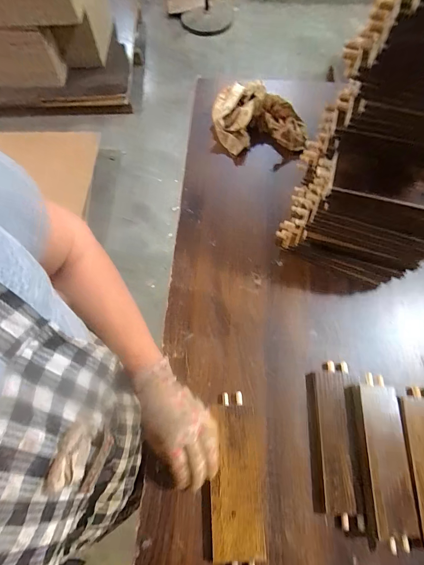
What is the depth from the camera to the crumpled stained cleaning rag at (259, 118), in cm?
59.6
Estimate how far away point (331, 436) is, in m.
0.384
